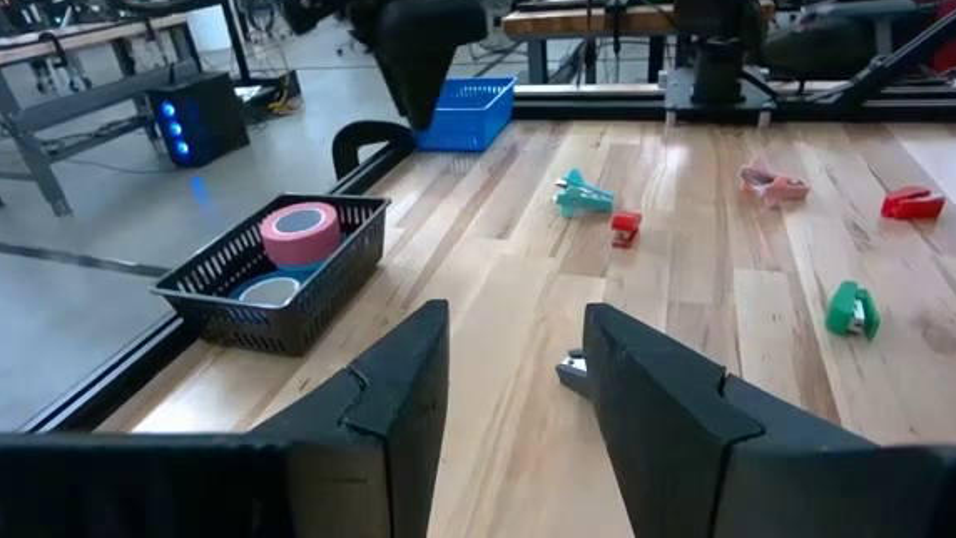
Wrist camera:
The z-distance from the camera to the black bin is 350 mm.
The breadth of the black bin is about 171 mm.
